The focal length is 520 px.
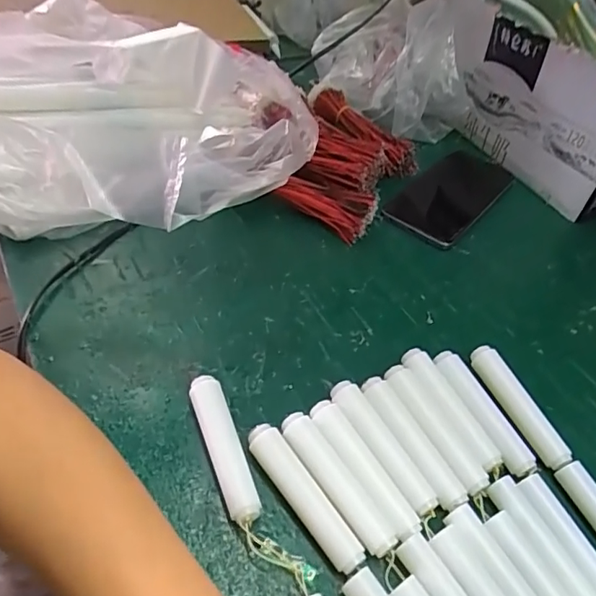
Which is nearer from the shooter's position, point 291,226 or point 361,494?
point 361,494

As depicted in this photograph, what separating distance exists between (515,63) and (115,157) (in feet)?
1.215

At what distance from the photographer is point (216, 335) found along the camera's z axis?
37.4 centimetres

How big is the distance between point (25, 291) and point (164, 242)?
0.397ft

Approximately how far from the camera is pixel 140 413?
32.6 centimetres

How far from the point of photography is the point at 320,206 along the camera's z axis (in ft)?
1.479

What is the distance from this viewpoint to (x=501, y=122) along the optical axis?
20.95 inches

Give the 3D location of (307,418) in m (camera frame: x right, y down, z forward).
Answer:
(0.006, 0.072, 0.313)

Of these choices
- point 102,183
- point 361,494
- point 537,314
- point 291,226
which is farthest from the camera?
point 291,226

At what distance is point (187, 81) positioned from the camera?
47.9 cm

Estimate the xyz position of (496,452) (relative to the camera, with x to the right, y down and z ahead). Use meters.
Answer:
(0.118, 0.092, 0.312)

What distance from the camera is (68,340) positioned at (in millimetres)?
360

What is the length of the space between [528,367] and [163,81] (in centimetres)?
40.4

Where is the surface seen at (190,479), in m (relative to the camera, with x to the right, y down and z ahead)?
(-0.061, 0.103, 0.299)

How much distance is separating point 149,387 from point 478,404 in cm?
21.1

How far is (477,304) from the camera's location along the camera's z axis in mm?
418

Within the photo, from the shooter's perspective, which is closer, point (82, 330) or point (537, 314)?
point (82, 330)

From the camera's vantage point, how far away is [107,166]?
35.5 centimetres

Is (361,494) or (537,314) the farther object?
(537,314)

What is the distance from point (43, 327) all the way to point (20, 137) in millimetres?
130

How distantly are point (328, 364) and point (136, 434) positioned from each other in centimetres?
13.4

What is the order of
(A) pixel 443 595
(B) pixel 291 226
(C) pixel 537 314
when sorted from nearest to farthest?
(A) pixel 443 595
(C) pixel 537 314
(B) pixel 291 226

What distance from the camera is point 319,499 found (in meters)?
0.283
